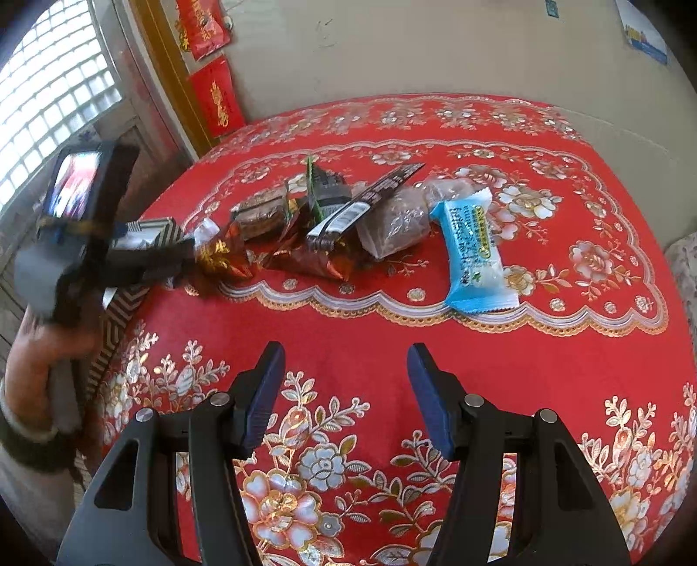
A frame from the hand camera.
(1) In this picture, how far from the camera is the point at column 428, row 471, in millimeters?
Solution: Approx. 108 millimeters.
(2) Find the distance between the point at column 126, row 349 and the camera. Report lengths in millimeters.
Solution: Approx. 211 millimeters.
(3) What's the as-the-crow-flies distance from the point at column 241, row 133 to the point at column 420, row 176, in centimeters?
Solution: Approx. 56.2 centimeters.
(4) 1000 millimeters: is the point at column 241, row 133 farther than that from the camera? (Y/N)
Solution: N.
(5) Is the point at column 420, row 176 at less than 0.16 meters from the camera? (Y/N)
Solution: N.
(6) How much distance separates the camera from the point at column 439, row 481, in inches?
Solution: Approx. 4.1 inches.
